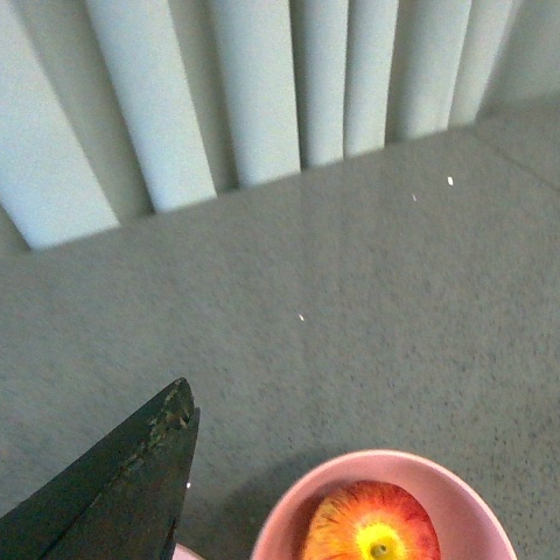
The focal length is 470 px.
To bring the fingertips to the bowl @ (467, 503), the gripper must move 5.7 centimetres to the right, 14.5 centimetres down and 7.2 centimetres forward.
Viewed through the wrist-mounted camera, the apple @ (372, 529) is displaced vertically from the gripper's boresight by 14.3 centimetres down.
Only counting the approach direction, the apple @ (372, 529) is forward of the fingertip plane by 5.8 centimetres.
